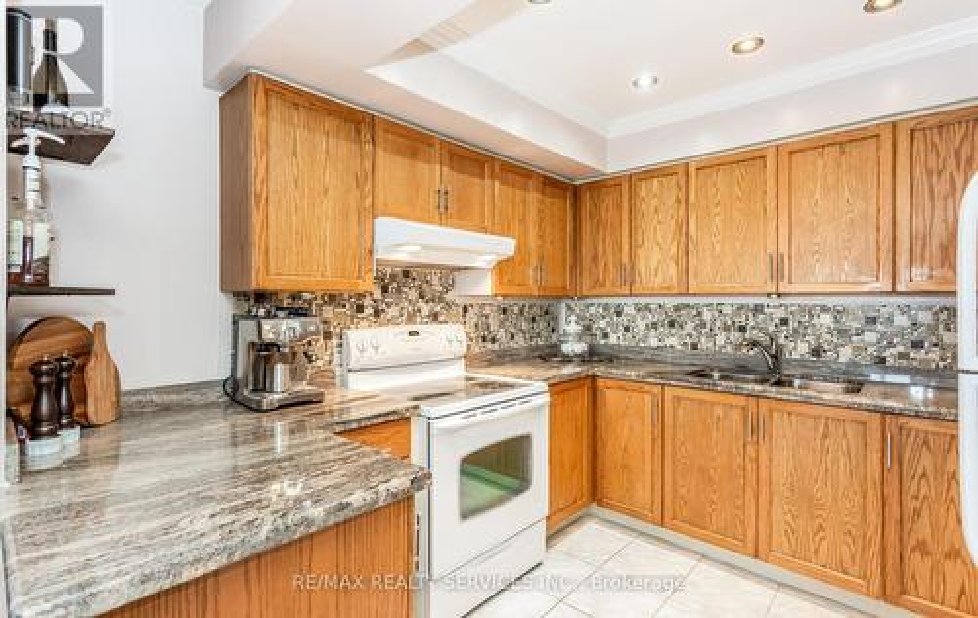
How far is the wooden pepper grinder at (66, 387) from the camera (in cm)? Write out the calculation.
Opposite edges: (65, 353), (68, 429)
Actual size ≈ 21.1 cm
Apparent size = √((68 - 65)² + (429 - 353)²) = 76 px
Focal length ≈ 470 px
Distance = focal length × actual size / apparent size = 470 × 21.1 / 76 = 130.5 cm
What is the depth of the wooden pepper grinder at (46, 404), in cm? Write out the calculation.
Opposite edges: (45, 359), (44, 438)
Actual size ≈ 20.4 cm
Apparent size = √((45 - 44)² + (438 - 359)²) = 79 px
Distance = focal length × actual size / apparent size = 470 × 20.4 / 79 = 121.4 cm
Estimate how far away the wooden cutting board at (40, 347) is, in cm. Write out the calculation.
Opposite edges: (29, 323), (29, 423)
Actual size ≈ 29.4 cm
Apparent size = 423 - 323 = 100 px
Distance = focal length × actual size / apparent size = 470 × 29.4 / 100 = 138.2 cm
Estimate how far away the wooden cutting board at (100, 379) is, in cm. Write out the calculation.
Opposite edges: (99, 320), (104, 425)
Actual size ≈ 32.4 cm
Apparent size = √((104 - 99)² + (425 - 320)²) = 105 px
Distance = focal length × actual size / apparent size = 470 × 32.4 / 105 = 145.0 cm
